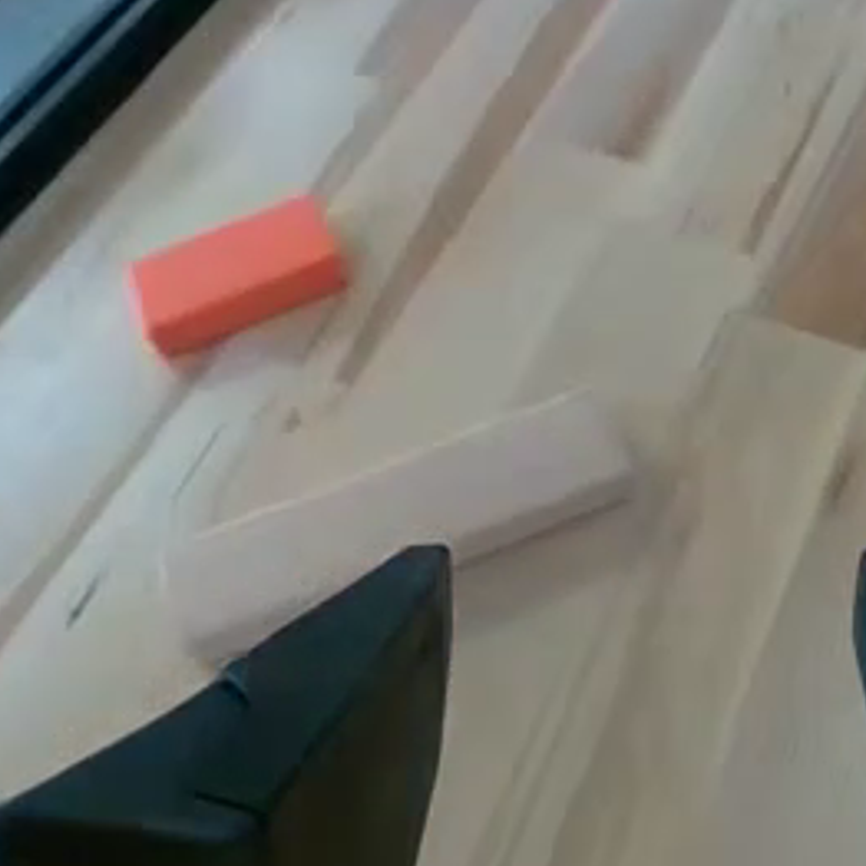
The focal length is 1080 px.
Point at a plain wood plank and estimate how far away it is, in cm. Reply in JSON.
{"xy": [401, 513], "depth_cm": 27.5}
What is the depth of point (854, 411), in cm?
29.8
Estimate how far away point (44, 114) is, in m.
0.36
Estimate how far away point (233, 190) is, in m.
0.36
